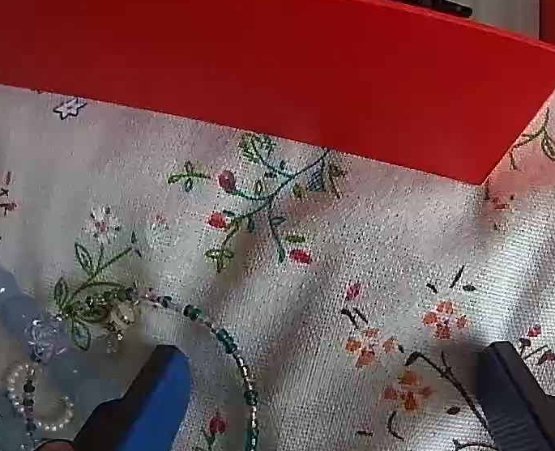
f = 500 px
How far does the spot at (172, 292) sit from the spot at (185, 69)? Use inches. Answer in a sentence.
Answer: The real-world distance between the spot at (185, 69) and the spot at (172, 292) is approximately 2.1 in.
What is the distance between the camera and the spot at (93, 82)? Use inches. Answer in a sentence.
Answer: The spot at (93, 82) appears at a camera distance of 4.9 in.
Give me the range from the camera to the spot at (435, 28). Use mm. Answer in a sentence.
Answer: From where the picture was taken, the spot at (435, 28) is about 73 mm away.
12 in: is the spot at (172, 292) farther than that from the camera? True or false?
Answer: false
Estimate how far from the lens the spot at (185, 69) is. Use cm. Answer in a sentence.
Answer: The camera sees the spot at (185, 69) at a depth of 10.7 cm.
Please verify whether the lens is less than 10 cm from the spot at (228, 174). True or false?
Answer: false
